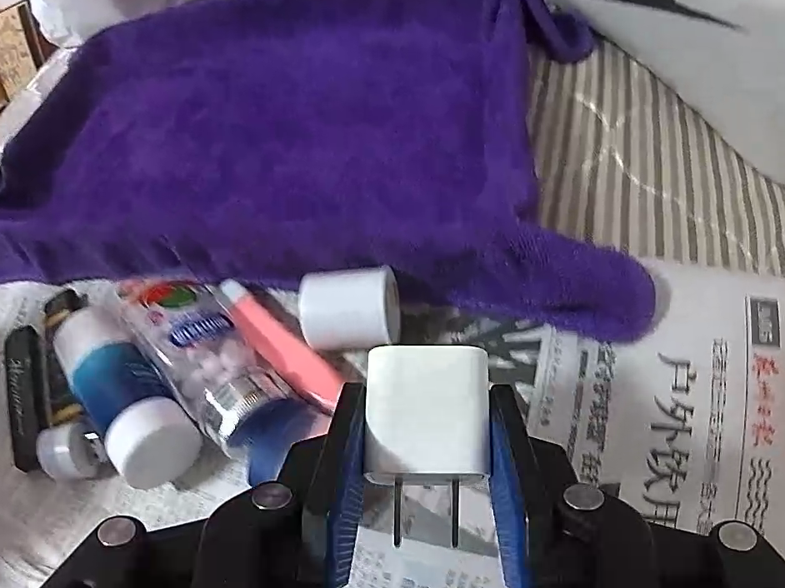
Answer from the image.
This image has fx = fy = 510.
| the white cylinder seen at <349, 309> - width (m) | 0.035 |
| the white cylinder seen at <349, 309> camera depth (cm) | 17.3 |
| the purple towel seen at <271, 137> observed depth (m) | 0.260 |
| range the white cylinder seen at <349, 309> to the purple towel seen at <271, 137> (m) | 0.134 |
